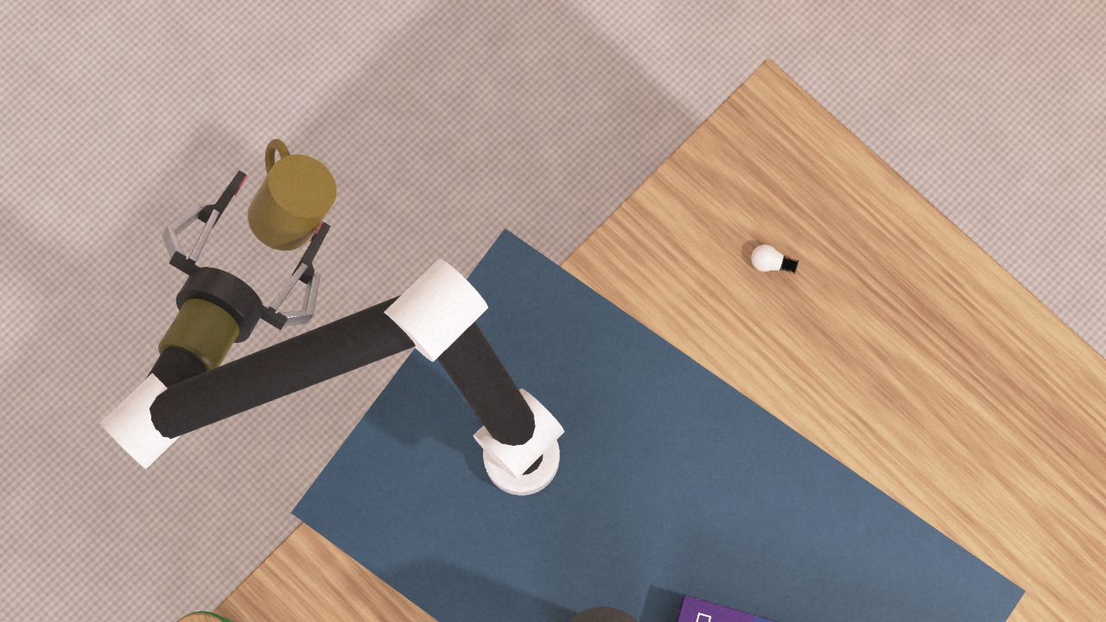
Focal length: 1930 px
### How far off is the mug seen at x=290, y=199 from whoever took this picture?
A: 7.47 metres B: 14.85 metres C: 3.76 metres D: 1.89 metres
D

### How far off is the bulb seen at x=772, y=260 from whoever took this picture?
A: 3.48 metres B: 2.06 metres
B

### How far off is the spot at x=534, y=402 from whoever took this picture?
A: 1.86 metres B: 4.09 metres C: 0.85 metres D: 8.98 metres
A

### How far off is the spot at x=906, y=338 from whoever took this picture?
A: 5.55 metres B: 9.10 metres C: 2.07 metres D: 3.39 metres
C

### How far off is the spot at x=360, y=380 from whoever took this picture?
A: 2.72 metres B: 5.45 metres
A

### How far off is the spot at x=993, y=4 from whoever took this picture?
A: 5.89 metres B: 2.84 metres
B

